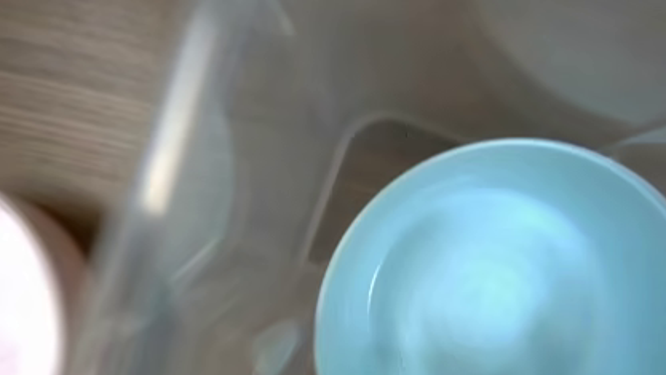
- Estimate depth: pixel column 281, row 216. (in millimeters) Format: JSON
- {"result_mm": 218}
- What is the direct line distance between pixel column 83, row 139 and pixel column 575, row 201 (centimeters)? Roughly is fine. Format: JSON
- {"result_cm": 20}
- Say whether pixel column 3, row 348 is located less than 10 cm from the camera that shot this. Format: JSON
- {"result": false}
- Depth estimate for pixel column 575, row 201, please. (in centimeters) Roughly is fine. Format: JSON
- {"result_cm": 17}
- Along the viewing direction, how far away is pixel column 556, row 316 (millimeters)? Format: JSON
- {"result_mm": 183}
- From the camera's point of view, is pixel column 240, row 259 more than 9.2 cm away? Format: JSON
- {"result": true}
